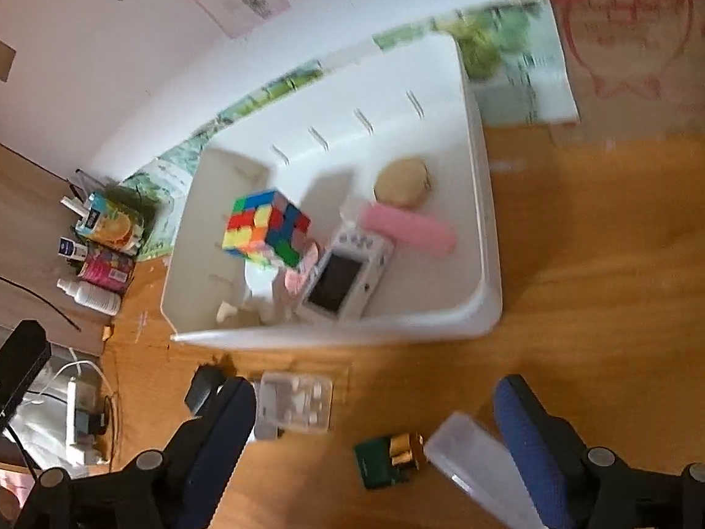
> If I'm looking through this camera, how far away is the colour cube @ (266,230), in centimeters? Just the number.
31.1
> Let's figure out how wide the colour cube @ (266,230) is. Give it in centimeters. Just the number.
7.6
